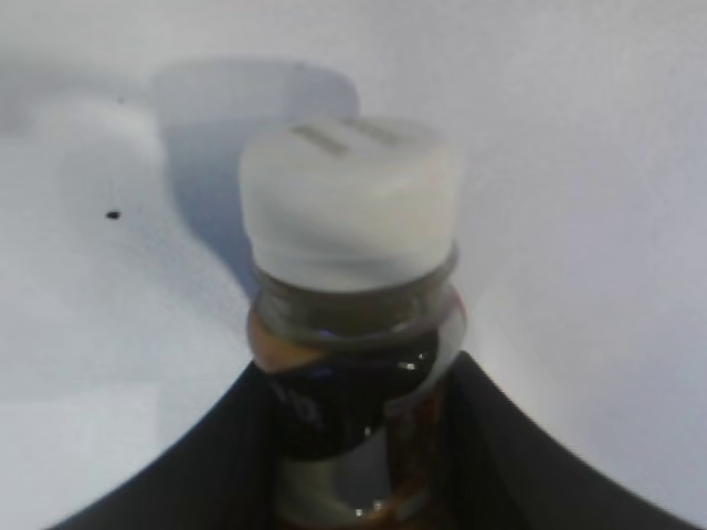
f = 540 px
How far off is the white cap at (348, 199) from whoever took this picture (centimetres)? The camera is 9 centimetres from the white cap at (348, 199).
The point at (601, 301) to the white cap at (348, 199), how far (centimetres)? They're about 8 centimetres apart.
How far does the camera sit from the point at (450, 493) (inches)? About 4 inches.
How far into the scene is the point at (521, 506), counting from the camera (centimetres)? The camera is 7 centimetres from the point at (521, 506).
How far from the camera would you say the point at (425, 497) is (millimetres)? It's roughly 96 millimetres from the lens.
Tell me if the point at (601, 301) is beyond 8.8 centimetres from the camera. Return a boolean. true
